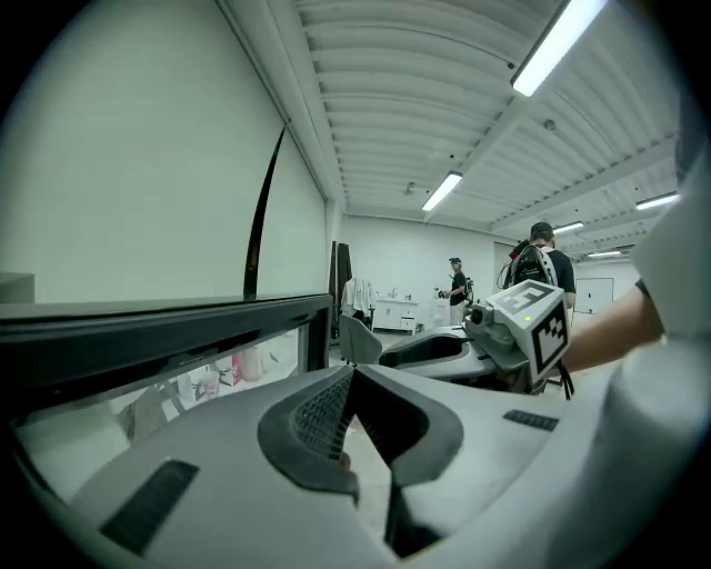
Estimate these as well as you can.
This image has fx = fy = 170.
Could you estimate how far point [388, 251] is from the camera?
3.78 metres.

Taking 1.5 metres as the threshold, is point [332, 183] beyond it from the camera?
Yep.

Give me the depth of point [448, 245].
3.75 metres.

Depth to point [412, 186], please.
2.71 metres.

